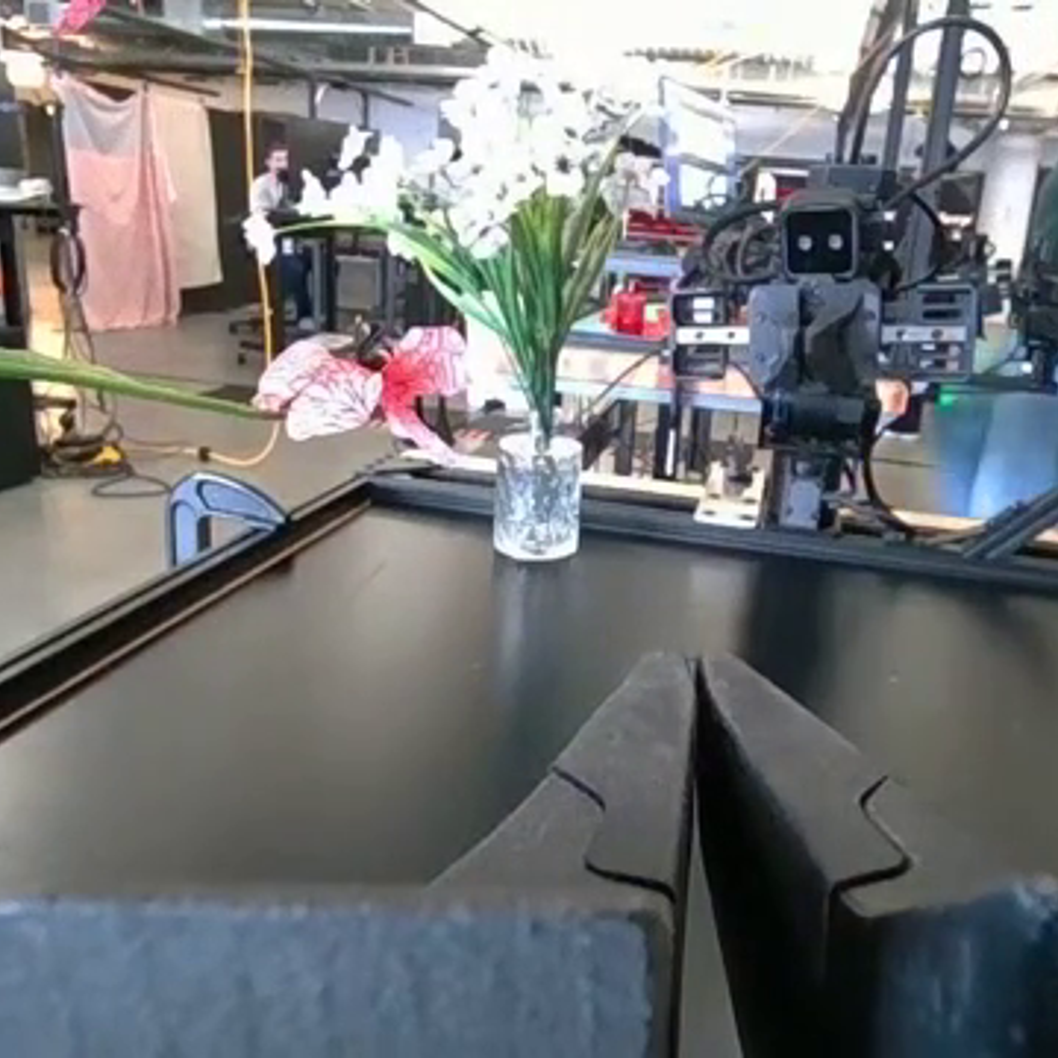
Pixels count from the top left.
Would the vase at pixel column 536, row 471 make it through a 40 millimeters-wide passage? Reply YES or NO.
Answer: NO
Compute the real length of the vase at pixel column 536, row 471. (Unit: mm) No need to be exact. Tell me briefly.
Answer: Judging from the image, the vase at pixel column 536, row 471 is about 93 millimeters long.
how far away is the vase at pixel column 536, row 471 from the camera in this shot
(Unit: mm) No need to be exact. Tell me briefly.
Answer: From the lens, the vase at pixel column 536, row 471 is about 684 millimeters away.
